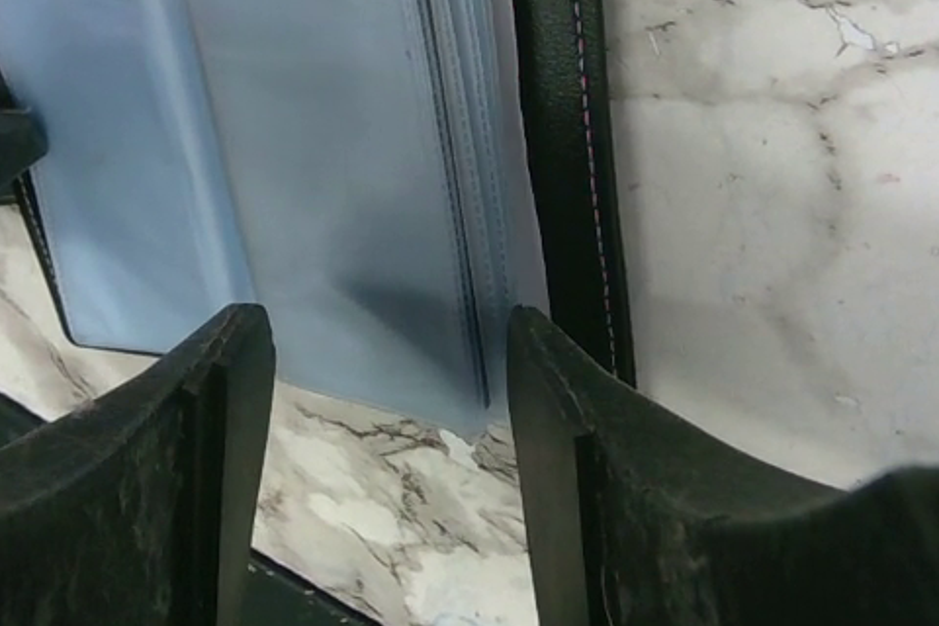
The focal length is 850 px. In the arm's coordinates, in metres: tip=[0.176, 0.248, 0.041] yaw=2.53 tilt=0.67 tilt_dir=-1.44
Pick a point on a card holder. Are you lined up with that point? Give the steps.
Card holder: at (223, 112)
Spot straight below the gripper: (420, 292)
Offset right in the picture ≈ -0.043 m
Offset up in the picture ≈ 0.031 m
Picture right, in the arm's axes = (cos(yaw), sin(yaw)) = (cos(2.53), sin(2.53)) = (-0.819, 0.574)
Picture up, in the arm's axes = (-sin(yaw), cos(yaw)) = (-0.574, -0.819)
Move = offset right · picture right + offset up · picture up = -0.043 · (-0.819, 0.574) + 0.031 · (-0.574, -0.819) = (0.017, -0.050) m
New position = tip + move = (0.176, 0.248) + (0.017, -0.050) = (0.193, 0.198) m
Length of the move = √(0.017² + (-0.050)²) = 0.053 m
Lined up (within 0.02 m)? 0.053 ≥ 0.02, so no
